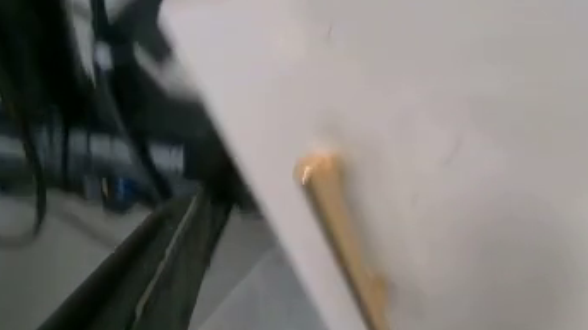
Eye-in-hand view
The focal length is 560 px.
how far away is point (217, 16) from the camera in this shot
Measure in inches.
about 7.9 inches
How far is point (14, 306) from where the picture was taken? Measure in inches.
about 31.7 inches
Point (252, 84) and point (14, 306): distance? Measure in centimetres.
about 72.2 centimetres
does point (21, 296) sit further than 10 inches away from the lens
yes
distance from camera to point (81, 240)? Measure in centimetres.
about 83.9 centimetres
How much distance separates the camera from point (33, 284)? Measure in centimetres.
about 81.4 centimetres
